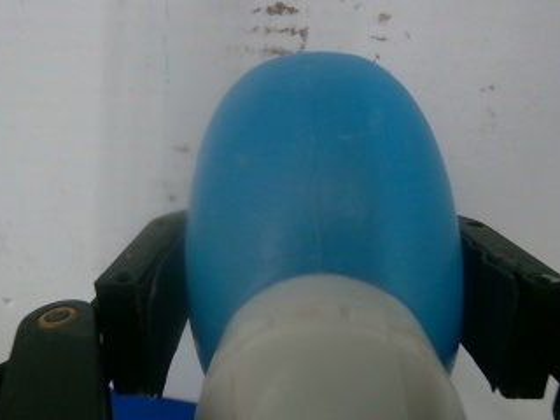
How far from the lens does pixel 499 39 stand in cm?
19.5

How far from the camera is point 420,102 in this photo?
0.678 feet

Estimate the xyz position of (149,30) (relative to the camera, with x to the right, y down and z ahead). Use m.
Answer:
(-0.072, -0.099, 0.207)

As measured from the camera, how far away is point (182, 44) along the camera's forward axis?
0.682 feet

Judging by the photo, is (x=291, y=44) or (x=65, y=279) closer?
(x=291, y=44)

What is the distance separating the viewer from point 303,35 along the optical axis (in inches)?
7.95

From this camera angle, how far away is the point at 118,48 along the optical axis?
21.1 cm

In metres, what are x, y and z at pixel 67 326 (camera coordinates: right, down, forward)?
(-0.036, 0.020, 0.064)

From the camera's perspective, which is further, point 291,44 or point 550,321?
point 291,44

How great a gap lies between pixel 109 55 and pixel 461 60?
0.193m

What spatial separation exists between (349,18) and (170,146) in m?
0.122

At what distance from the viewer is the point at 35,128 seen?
0.228m

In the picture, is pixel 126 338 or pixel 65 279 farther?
pixel 65 279

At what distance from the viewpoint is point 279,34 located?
203mm

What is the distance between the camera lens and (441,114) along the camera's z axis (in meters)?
0.207

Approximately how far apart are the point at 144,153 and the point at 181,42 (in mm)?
67

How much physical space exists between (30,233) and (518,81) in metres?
0.307

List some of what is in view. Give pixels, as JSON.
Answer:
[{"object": "whitish cap", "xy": [331, 349]}, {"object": "blue bottle", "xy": [324, 202]}]
